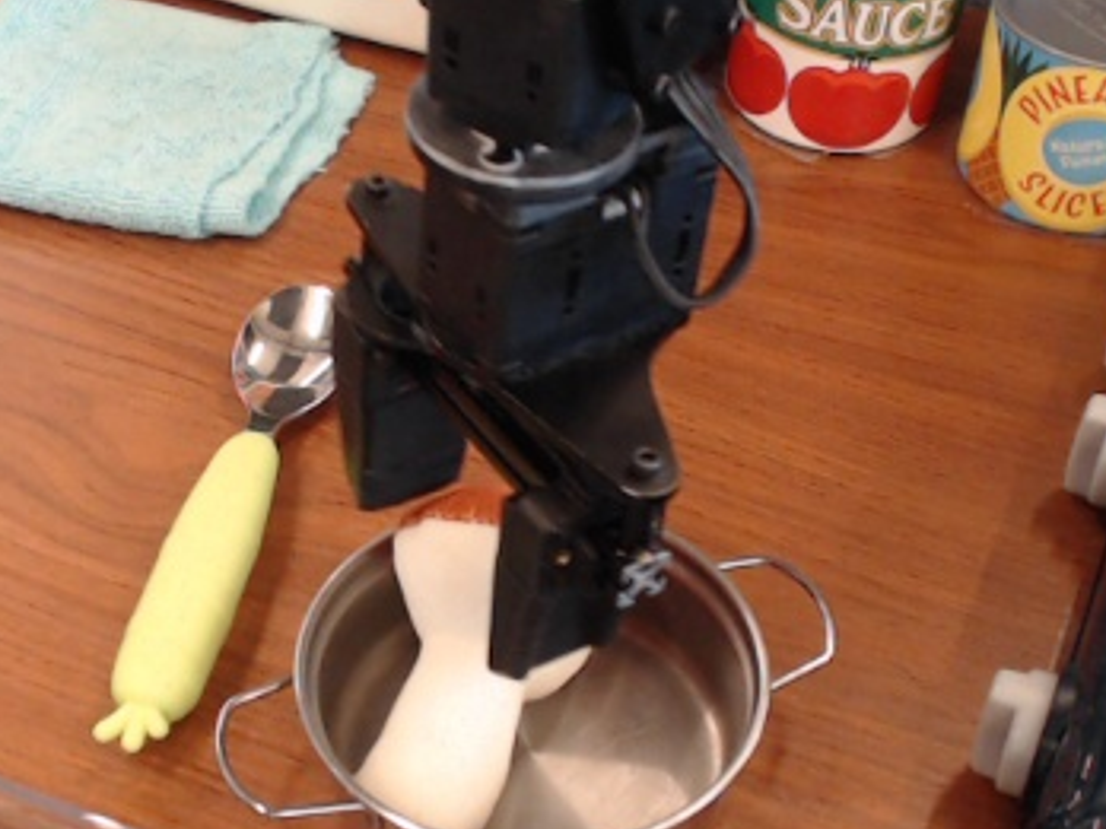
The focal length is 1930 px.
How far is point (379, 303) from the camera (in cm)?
38.1
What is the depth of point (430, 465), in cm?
41.5
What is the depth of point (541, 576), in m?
0.347
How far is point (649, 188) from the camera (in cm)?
33.5
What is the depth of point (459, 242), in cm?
33.7
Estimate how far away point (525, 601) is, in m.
0.354
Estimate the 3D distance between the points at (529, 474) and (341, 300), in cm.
5.7
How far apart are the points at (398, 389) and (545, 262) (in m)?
0.070
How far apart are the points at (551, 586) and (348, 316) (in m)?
0.073
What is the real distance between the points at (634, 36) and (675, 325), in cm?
7.4
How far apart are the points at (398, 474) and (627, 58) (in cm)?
13.2
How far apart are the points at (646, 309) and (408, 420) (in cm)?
6.8
